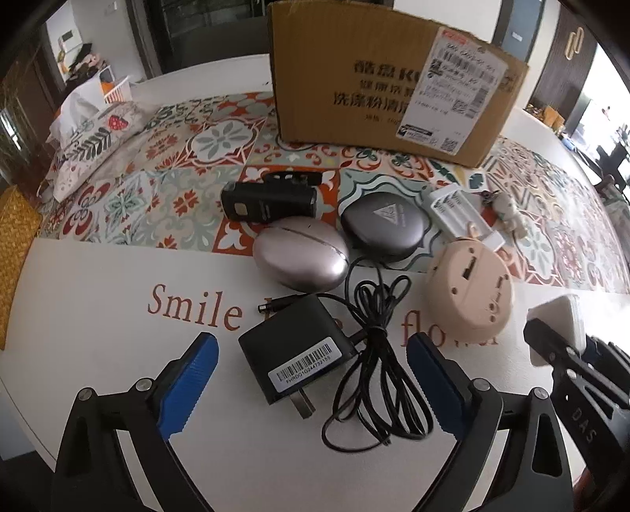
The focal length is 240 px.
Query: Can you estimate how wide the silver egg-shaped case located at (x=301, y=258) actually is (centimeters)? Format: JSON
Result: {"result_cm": 6.2}
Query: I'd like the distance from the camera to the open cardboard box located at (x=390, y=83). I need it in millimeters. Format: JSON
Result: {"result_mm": 158}
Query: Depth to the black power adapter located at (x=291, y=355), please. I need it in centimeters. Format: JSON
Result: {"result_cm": 11.7}
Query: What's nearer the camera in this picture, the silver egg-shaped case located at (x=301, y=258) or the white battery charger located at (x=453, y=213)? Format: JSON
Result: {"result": "silver egg-shaped case"}
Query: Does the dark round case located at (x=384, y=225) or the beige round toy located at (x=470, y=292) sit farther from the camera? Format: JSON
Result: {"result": "dark round case"}
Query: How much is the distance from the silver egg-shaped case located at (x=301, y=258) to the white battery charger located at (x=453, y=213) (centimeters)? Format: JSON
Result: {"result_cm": 14.6}
